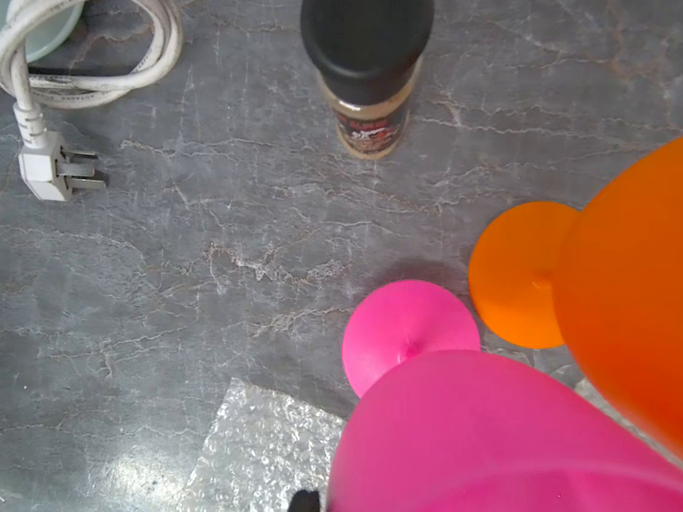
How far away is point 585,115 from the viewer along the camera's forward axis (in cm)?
22.4

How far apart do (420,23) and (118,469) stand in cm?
27.3

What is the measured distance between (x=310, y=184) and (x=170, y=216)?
0.284 ft

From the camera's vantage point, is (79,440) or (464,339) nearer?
(464,339)

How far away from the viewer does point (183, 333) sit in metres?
0.235

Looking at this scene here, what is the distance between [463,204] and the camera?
0.745 ft

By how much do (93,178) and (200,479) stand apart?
182 millimetres

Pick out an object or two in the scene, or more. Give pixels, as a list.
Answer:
- unwrapped pink goblet (475, 450)

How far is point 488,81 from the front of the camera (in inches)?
8.94

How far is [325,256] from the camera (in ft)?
0.757

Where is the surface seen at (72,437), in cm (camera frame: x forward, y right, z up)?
(23.8, -17.0, -10.7)

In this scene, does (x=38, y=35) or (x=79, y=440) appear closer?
(x=38, y=35)

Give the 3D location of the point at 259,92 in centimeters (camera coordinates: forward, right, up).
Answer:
(23.4, -4.8, 8.7)

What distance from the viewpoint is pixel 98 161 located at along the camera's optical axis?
24.0cm

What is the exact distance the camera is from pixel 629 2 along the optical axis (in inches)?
8.79

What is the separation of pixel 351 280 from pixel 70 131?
0.624 feet

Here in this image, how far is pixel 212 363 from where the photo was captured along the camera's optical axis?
0.234 m
